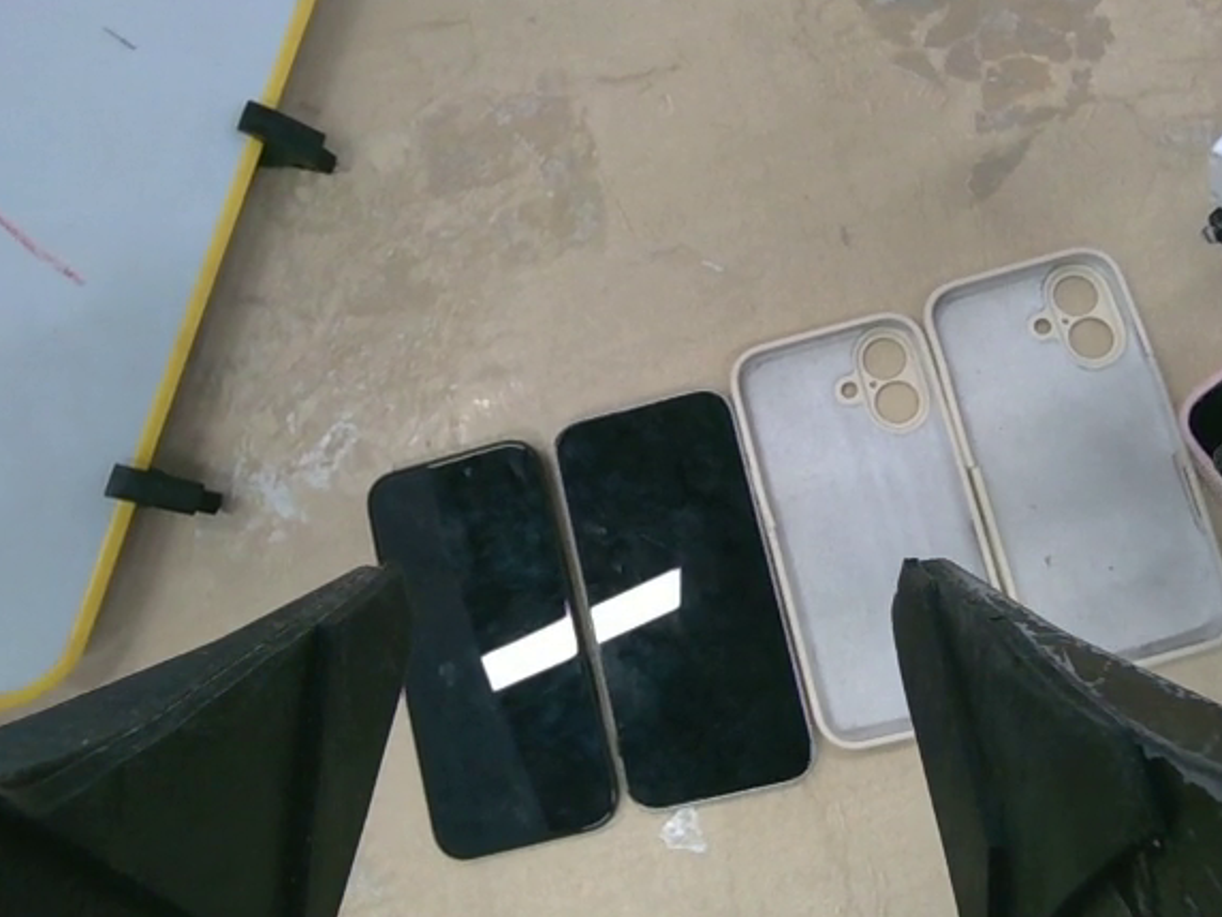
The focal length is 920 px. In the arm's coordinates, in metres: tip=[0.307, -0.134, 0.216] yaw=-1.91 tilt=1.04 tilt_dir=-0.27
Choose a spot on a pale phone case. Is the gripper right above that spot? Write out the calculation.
Pale phone case: pixel (862, 496)
Going straight down, the gripper lands at: (741, 604)
Error right in the image ~ 0.045 m
Error up in the image ~ 0.039 m
Image right, in the arm's axes = (cos(yaw), sin(yaw)) = (cos(-1.91), sin(-1.91)) = (-0.333, -0.943)
Image up, in the arm's axes = (-sin(yaw), cos(yaw)) = (0.943, -0.333)
Move = error right * image right + error up * image up = 0.045 * (-0.333, -0.943) + 0.039 * (0.943, -0.333) = (0.022, -0.055) m
Goal = tip + move = (0.307, -0.134) + (0.022, -0.055) = (0.329, -0.189) m
Length of the move = sqrt(0.022**2 + (-0.055)**2) = 0.059 m
Lined up (within 0.02 m)? 0.059 >= 0.02, so no
